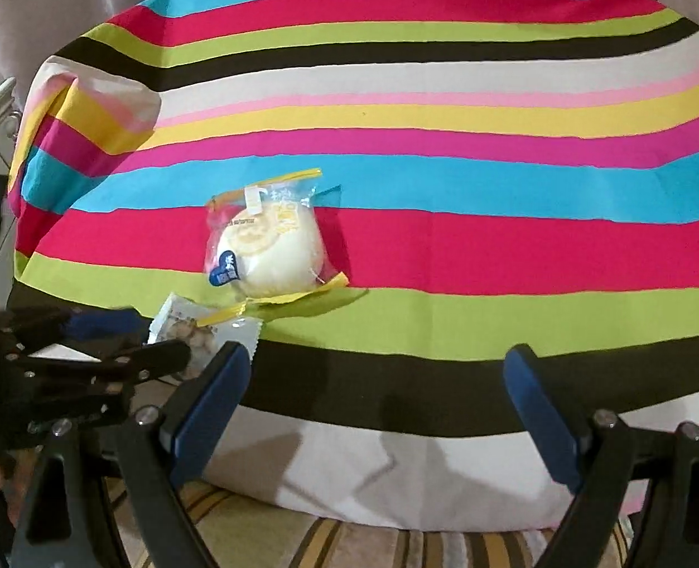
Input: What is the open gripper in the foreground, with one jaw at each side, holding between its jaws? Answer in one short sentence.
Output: It is holding nothing between its jaws.
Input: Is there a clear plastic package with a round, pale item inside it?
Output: Yes, a clear package with a round, pale item inside is lying on the striped cloth.
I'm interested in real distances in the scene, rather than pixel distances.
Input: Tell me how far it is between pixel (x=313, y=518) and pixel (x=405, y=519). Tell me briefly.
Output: About 1.9 inches.
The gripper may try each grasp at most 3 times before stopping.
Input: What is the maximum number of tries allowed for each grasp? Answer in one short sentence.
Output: Each grasp may be tried at most 3 times.
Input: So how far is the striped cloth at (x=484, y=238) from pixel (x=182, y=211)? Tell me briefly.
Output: About 10.0 inches apart.
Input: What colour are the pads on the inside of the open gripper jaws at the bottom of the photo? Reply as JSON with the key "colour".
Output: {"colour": "blue"}
